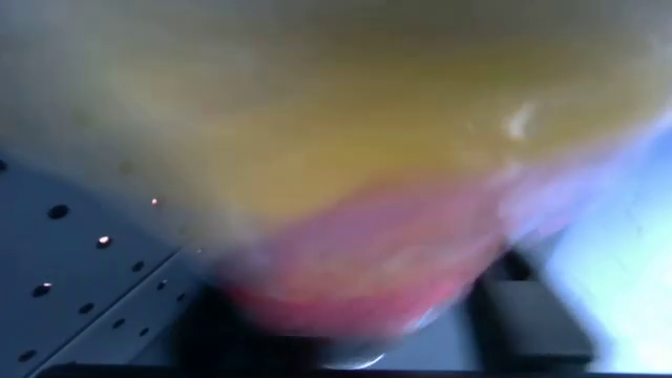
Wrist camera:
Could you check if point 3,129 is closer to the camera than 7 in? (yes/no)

Yes.

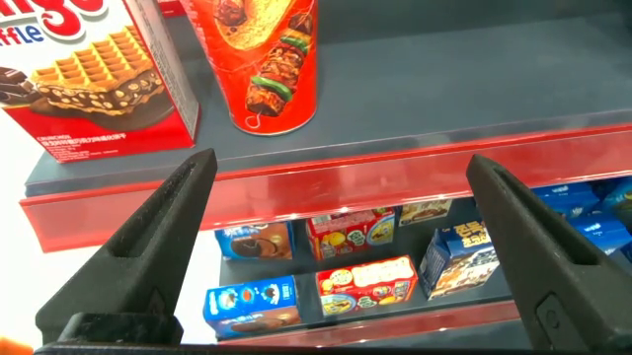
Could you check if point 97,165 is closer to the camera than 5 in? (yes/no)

No.

